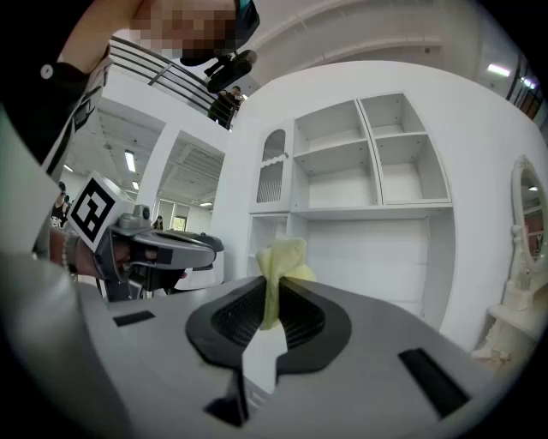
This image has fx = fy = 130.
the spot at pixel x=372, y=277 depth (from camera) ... 550 mm
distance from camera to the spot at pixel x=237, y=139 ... 1765 mm
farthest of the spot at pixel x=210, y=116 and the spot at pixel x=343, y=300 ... the spot at pixel x=210, y=116
